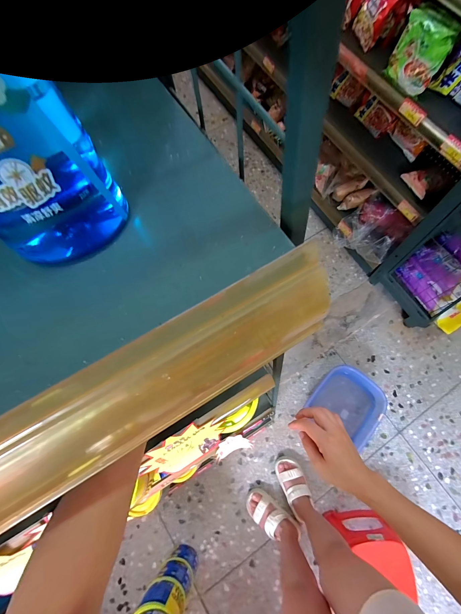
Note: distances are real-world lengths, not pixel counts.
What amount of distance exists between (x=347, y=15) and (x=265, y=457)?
5.732ft

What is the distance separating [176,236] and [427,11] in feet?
4.175

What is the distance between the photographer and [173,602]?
715 millimetres

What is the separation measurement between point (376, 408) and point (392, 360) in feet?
0.922

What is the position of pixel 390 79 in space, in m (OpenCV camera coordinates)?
(0.539, -0.749, 0.876)

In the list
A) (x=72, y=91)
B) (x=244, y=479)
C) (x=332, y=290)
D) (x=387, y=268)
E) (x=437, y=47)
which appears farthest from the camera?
(x=332, y=290)

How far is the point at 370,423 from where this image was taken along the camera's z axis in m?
1.095

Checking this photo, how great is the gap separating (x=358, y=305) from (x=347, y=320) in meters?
0.106

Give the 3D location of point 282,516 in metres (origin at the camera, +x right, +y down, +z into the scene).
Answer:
(0.214, 0.831, 0.945)

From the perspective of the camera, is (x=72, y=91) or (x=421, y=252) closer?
(x=72, y=91)

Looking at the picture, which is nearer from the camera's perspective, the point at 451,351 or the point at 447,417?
the point at 447,417

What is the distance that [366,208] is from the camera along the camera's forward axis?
1.284m

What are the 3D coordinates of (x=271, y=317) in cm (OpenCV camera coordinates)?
(1.8, 0.5, 10.6)

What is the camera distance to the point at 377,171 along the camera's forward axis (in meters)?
1.093

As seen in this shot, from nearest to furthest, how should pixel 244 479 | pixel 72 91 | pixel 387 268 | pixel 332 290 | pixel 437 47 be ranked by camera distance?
pixel 72 91
pixel 437 47
pixel 244 479
pixel 387 268
pixel 332 290

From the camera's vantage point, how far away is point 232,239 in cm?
11.9

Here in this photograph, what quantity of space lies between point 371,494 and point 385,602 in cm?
34.0

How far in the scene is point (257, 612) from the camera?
890mm

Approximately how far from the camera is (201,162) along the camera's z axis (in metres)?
0.141

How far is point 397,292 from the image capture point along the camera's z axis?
1.224 meters

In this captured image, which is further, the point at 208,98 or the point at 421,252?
the point at 208,98

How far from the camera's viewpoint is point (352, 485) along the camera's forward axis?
1.096ft

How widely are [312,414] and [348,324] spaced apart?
0.996 m
